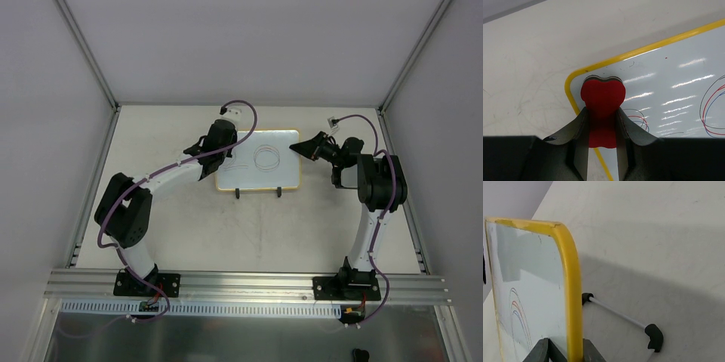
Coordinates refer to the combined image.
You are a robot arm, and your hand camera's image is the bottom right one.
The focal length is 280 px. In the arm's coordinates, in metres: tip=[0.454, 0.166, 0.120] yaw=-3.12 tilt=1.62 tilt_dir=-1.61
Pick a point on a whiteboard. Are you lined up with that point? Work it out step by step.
Whiteboard: pixel (525, 265)
Spot straight below the gripper: (565, 346)
Offset right in the picture ≈ -0.003 m
Offset up in the picture ≈ 0.050 m
Picture right, in the arm's axes = (cos(yaw), sin(yaw)) = (cos(-3.12), sin(-3.12)) = (-1.000, -0.022)
Picture up, in the arm's axes = (-sin(yaw), cos(yaw)) = (0.022, -1.000)
Move = offset right × picture right + offset up × picture up = -0.003 × (-1.000, -0.022) + 0.050 × (0.022, -1.000) = (0.004, -0.050) m
New position = tip + move = (0.454, 0.166) + (0.004, -0.050) = (0.458, 0.116) m
Distance to move = √(0.004² + (-0.050)²) = 0.050 m
Lined up (within 0.02 m)? 0.050 ≥ 0.02, so no
